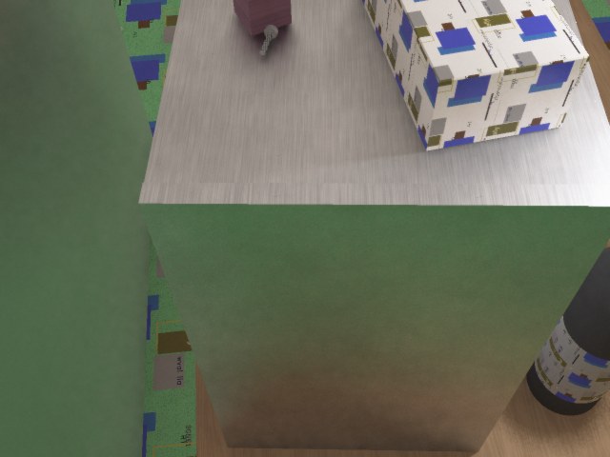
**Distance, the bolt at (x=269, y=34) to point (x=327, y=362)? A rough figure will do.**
Approx. 28 cm.

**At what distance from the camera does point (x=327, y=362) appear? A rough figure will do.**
Approx. 58 cm.

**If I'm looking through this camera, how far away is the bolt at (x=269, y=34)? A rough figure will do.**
Approx. 48 cm.

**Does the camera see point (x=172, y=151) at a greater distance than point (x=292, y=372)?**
No.

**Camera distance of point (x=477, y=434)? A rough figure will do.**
Approx. 73 cm.

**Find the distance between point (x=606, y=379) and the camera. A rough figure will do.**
Approx. 71 cm.

